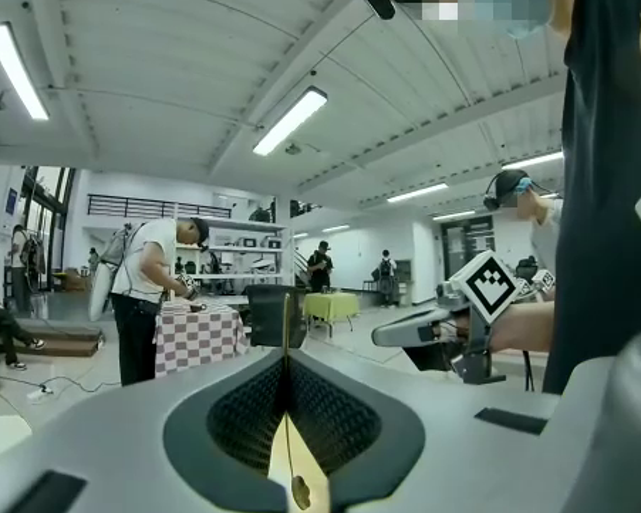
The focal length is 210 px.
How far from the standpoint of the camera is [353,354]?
281.9 centimetres

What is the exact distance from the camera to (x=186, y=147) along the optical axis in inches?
104.19

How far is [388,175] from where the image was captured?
4.331 meters

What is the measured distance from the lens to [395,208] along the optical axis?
5636 millimetres

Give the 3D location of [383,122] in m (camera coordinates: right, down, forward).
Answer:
(0.888, -1.772, 2.597)

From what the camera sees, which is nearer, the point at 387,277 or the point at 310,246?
the point at 387,277

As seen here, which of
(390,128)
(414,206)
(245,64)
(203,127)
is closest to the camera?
(245,64)

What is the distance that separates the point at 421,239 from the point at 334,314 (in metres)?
3.496

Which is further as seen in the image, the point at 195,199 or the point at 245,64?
the point at 195,199

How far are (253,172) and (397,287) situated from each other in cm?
453.3

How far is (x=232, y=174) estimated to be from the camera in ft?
12.072

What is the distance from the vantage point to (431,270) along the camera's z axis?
19.172 ft

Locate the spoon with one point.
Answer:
(302, 492)

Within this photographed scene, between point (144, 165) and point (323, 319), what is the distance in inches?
156.13

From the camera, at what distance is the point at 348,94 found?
2056 millimetres

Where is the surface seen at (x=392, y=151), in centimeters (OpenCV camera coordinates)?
(112.3, -155.7, 300.9)

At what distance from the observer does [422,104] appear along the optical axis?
86.30 inches

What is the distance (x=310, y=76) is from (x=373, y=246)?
4731 millimetres
